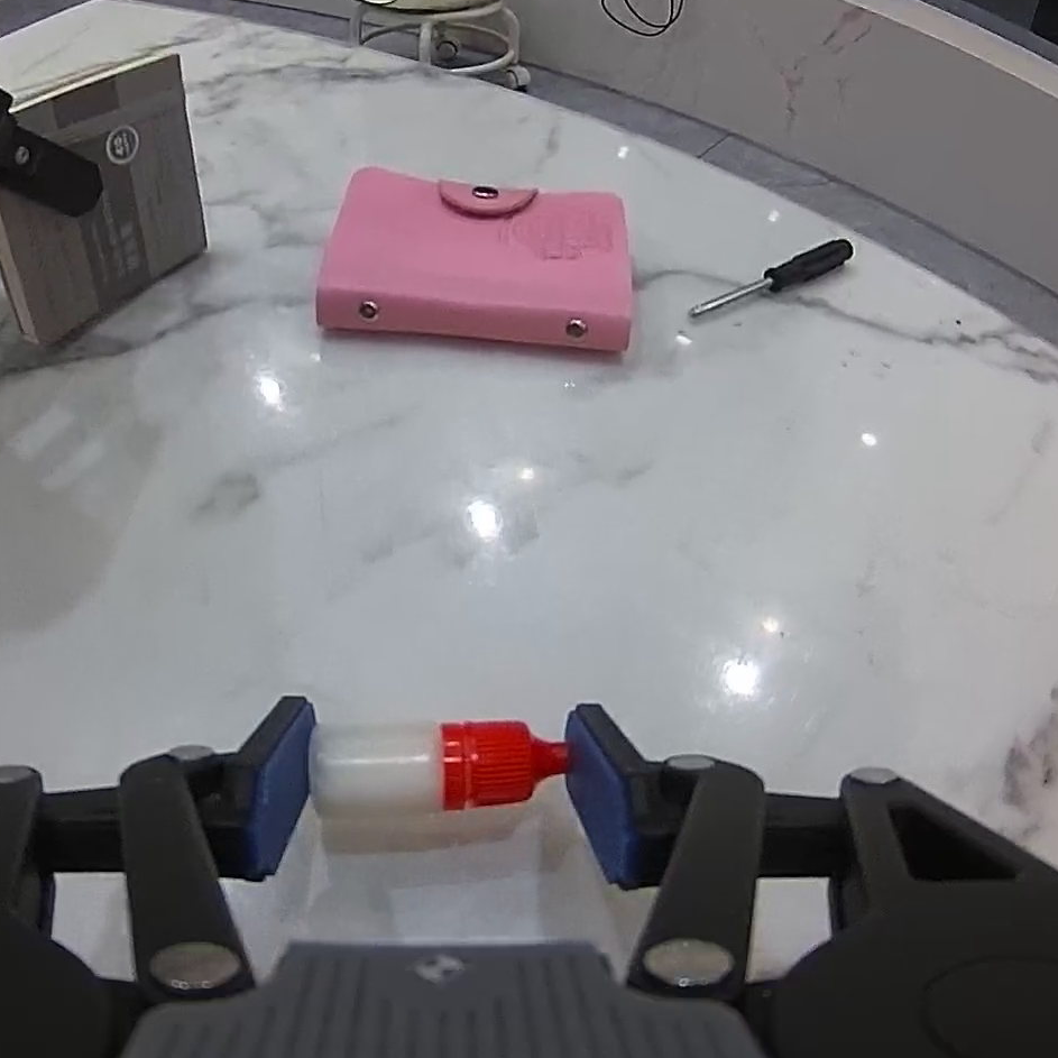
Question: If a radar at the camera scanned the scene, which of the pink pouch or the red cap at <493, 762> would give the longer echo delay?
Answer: the pink pouch

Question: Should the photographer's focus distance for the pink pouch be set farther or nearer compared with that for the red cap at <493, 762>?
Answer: farther

